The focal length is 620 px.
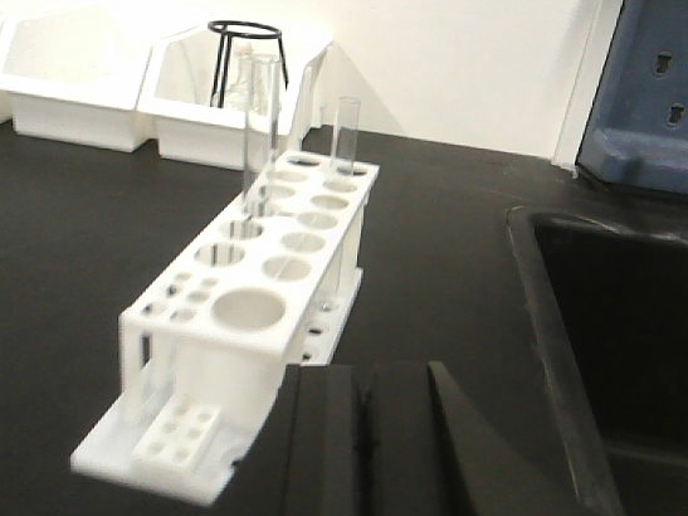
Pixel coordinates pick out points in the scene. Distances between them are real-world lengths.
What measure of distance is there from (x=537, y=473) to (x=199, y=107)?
1.937ft

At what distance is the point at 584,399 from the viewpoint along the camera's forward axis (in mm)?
388

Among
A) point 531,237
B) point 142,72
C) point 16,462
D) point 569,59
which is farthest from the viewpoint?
point 569,59

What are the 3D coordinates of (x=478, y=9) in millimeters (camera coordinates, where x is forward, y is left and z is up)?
(748, -164, 303)

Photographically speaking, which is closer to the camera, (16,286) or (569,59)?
(16,286)

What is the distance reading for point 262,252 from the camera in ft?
1.01

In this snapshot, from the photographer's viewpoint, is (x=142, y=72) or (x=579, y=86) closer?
(x=142, y=72)

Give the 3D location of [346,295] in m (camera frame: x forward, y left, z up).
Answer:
(0.447, -0.002, -0.027)

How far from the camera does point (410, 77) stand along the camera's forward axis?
797 millimetres

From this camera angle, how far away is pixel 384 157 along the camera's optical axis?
29.32 inches

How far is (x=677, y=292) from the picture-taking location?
2.104ft

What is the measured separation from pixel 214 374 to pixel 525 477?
238 mm

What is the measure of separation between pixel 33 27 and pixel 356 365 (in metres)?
0.54

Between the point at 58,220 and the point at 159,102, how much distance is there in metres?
0.17

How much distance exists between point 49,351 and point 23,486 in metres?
0.10

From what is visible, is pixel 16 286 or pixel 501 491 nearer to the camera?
pixel 501 491

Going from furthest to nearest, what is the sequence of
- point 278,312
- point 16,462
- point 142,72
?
point 142,72, point 16,462, point 278,312

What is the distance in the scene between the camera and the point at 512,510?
2.87 inches

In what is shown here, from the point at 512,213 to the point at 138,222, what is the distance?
362 mm

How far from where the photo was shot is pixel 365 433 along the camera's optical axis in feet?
0.31

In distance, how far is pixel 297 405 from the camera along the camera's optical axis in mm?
101

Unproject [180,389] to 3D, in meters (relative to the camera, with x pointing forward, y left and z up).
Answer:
(0.311, 0.080, -0.065)

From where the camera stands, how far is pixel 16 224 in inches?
19.90
